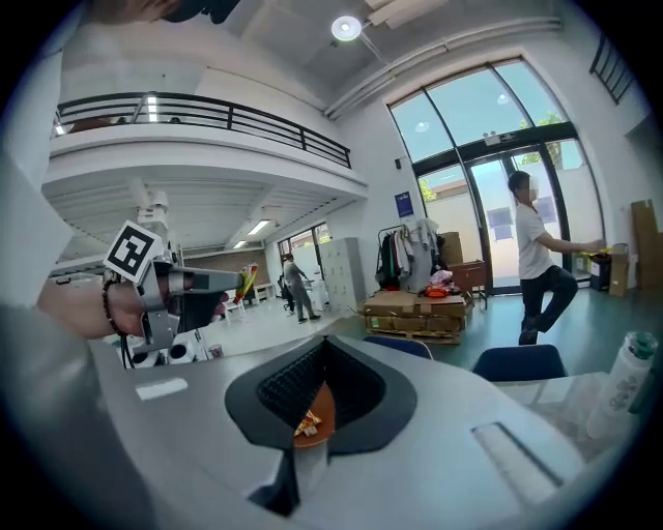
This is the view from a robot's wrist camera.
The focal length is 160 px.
Pick the farther one: the surface at column 412, row 160 or the surface at column 244, row 216. The surface at column 244, row 216
distance from the surface at column 315, row 274 to the surface at column 286, row 119, in metres? 3.59 metres
From the camera, how far is the surface at column 318, row 209, in metres? 4.08 metres
In terms of distance from the camera, does the surface at column 315, row 274 exceed the surface at column 286, row 119? Yes
